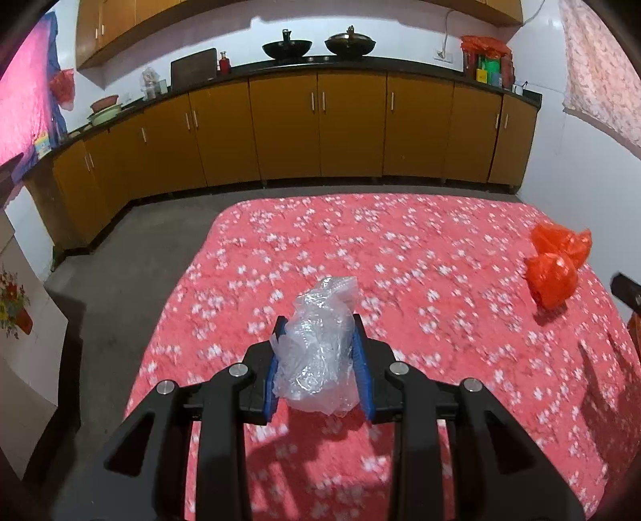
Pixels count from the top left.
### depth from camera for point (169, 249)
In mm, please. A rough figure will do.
1128

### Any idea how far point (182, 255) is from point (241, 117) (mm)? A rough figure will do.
827

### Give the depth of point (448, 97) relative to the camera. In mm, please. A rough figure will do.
1054

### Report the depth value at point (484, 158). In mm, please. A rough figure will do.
1280

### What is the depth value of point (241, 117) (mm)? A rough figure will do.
1183

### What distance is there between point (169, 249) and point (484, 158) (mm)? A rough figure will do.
1999

